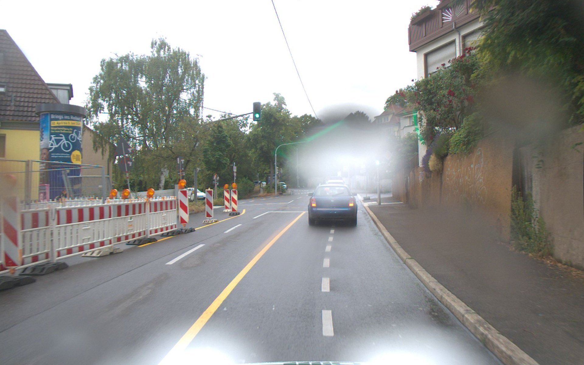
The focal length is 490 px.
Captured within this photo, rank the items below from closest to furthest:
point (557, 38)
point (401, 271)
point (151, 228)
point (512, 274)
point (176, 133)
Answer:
point (557, 38)
point (512, 274)
point (401, 271)
point (151, 228)
point (176, 133)

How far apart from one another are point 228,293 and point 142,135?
3049 cm

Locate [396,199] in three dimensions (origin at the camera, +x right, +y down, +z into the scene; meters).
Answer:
(6.57, 1.25, 32.35)

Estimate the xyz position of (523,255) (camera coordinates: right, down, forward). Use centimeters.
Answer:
(422, 135, 916)

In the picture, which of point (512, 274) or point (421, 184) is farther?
point (421, 184)

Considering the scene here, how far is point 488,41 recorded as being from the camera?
6.50 metres

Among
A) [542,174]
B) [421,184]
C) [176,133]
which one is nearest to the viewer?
[542,174]

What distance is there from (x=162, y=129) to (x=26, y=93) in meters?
8.87

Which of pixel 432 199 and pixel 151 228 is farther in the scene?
pixel 432 199

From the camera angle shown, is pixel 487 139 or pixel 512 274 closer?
pixel 512 274

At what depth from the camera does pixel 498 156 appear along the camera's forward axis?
1185 centimetres

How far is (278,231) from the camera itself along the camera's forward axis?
52.7ft

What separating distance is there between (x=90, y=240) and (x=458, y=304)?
725cm

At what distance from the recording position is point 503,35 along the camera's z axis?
245 inches

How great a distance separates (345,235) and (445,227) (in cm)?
302

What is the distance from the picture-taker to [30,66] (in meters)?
30.1

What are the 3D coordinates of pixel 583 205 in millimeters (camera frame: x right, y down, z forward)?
(4526, 383, 7749)

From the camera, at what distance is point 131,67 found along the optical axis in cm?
3582

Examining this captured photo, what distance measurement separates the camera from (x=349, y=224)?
17.8m

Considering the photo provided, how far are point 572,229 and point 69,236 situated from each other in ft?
28.8

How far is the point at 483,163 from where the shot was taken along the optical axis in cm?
1296

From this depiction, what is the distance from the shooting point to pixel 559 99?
26.6 feet

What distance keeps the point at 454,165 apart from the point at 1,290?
44.0ft
